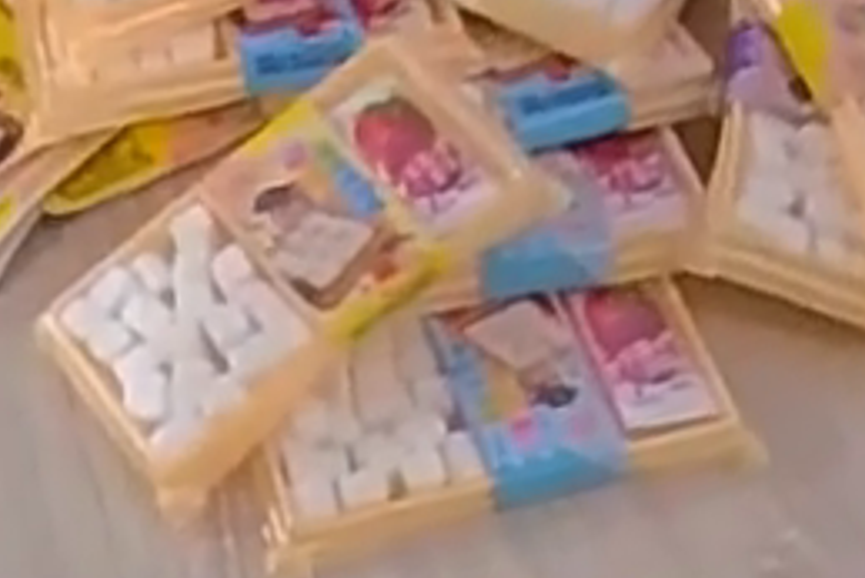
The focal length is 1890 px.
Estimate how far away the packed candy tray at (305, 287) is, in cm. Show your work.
Endpoints: (99, 423), (477, 96)
Real size: about 13.7 cm
Size in pixels = sqrt((477 - 99)^2 + (423 - 96)^2) = 500 px
Depth = focal length * real size / size in pixels = 1890 * 13.7 / 500 = 51.8 cm
